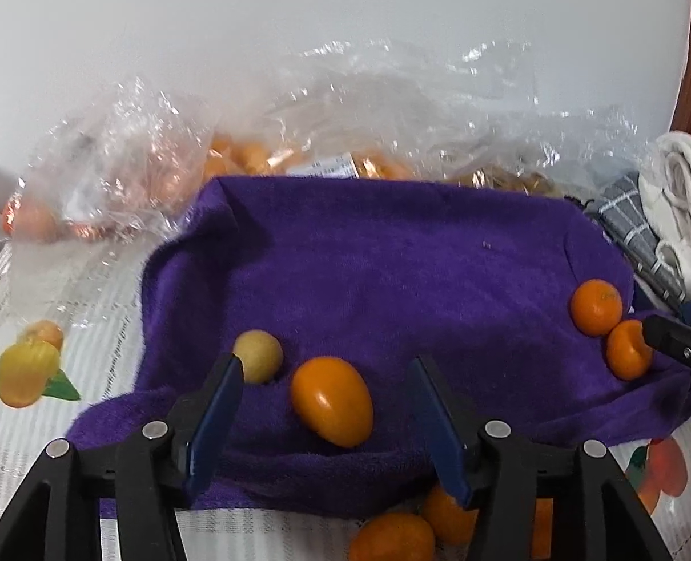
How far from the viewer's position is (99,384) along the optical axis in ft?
0.489

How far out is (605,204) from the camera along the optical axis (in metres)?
0.300

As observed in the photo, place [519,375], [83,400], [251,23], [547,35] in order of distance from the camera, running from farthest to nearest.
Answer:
[547,35] > [251,23] > [519,375] > [83,400]

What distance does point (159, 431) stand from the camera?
0.070 metres

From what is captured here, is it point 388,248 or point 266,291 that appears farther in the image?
point 388,248

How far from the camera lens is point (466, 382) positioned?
175mm

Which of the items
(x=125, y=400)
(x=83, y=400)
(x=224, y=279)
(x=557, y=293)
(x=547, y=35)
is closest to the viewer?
(x=125, y=400)

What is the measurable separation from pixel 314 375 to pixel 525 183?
0.286m

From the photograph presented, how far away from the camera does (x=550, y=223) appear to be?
0.284 meters

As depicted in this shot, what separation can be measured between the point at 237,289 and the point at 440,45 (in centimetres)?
27.4

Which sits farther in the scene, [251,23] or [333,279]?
[251,23]

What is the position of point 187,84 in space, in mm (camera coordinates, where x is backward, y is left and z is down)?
(-289, 158, -198)

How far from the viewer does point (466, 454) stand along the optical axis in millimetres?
69

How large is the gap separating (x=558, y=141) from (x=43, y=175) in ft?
1.466

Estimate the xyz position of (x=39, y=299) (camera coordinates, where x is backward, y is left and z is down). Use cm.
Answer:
(-17.9, 21.6, 1.5)

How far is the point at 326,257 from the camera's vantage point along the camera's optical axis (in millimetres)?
237

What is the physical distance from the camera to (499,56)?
0.249m

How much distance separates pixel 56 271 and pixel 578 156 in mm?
459

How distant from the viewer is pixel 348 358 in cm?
18.0

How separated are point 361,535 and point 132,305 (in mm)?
182

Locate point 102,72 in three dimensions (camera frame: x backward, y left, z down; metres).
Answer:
(-0.255, 0.255, -0.221)

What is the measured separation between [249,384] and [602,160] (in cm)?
38.5

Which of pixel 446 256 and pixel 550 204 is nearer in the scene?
pixel 446 256
